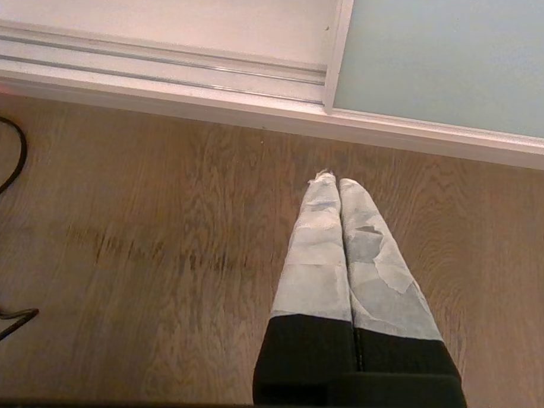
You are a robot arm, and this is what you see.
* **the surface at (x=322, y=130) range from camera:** 71.8 cm
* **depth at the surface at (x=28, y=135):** 75.9 cm
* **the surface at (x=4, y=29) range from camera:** 75.4 cm
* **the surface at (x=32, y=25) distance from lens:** 74.6 cm
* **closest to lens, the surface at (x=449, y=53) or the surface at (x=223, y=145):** The surface at (x=449, y=53)
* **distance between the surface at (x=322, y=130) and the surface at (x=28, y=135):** 55.5 cm
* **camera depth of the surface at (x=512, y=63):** 49.0 cm
